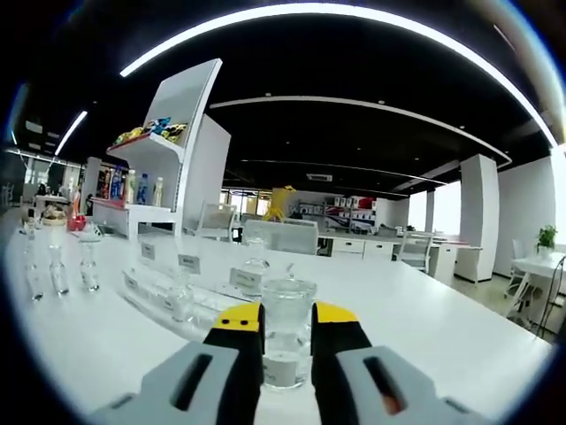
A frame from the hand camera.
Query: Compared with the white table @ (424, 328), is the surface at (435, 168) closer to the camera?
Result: no
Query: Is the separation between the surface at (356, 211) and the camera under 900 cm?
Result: yes
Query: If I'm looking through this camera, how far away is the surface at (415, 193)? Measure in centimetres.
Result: It's about 457.8 cm away.
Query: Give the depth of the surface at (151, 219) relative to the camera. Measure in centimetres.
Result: It's roughly 78.2 cm from the lens.
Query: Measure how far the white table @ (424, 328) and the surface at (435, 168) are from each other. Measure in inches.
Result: Somewhere around 204.5 in.
